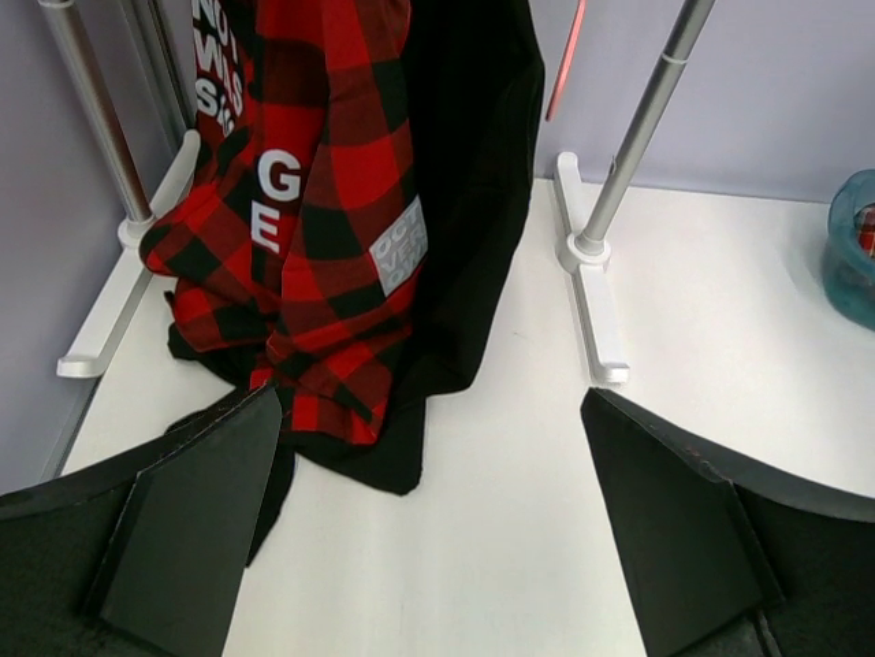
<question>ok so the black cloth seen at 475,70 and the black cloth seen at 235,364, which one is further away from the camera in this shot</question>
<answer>the black cloth seen at 235,364</answer>
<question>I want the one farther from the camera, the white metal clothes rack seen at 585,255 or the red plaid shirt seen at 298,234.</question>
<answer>the white metal clothes rack</answer>
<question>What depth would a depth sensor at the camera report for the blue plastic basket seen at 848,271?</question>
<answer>63.8 cm</answer>
